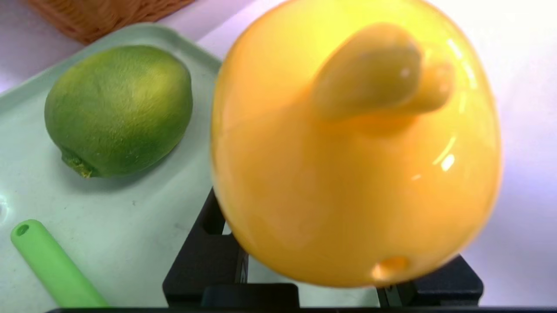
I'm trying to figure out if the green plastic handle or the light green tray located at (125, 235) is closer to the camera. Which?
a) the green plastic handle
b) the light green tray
a) the green plastic handle
